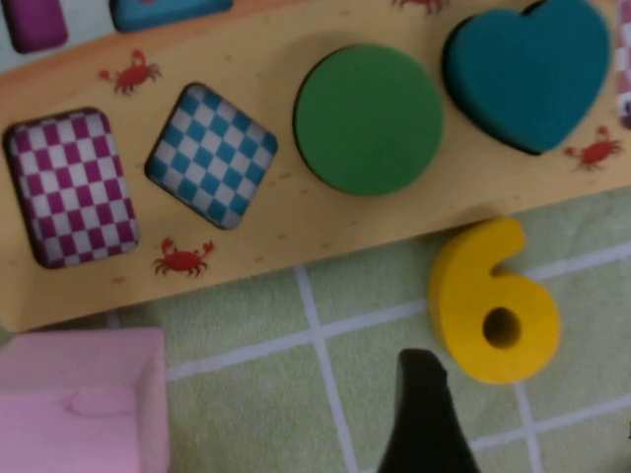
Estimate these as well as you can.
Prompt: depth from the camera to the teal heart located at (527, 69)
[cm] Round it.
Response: 14

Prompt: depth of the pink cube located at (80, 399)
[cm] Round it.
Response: 12

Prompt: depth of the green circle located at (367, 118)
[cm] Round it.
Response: 14

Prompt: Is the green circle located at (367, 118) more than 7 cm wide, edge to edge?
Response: No

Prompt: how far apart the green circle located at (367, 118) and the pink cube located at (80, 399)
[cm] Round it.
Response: 9

